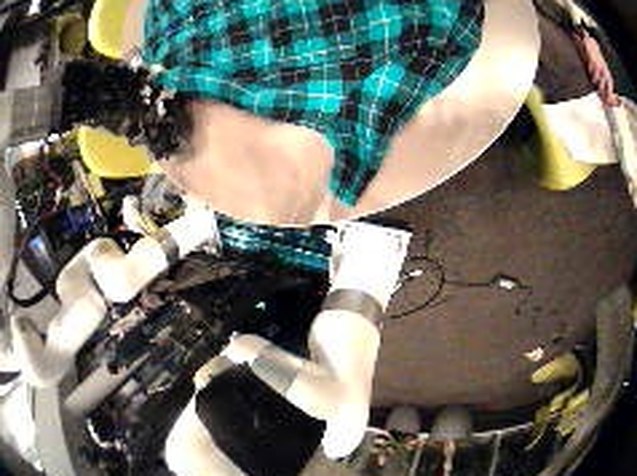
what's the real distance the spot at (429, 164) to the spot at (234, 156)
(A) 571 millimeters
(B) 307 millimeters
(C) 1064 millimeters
(B)
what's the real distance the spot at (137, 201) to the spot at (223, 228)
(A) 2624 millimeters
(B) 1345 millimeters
(B)
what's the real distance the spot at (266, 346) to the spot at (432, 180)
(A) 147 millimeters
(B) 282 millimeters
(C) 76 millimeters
(B)
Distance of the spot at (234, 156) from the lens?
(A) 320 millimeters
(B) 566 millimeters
(A)
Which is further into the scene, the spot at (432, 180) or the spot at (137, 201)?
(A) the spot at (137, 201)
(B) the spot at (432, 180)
(A)
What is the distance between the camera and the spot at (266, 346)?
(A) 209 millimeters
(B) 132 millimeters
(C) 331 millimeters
(A)
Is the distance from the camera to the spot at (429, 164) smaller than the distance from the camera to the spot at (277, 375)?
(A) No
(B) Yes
(A)
